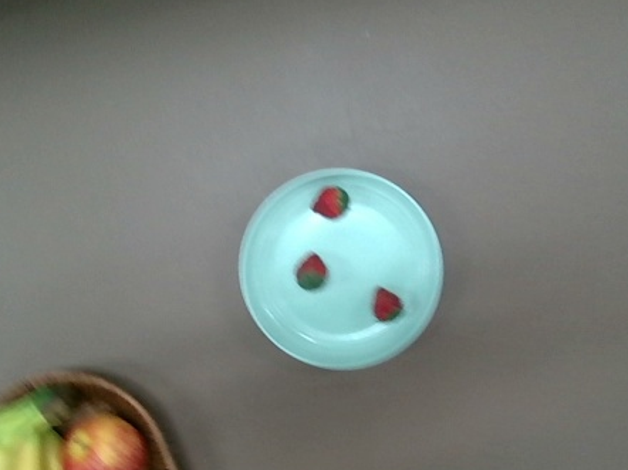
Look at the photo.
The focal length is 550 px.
Query: Determine the physical width of the mint-green plate at 382,242. (Unit: cm)
Result: 20.0 cm
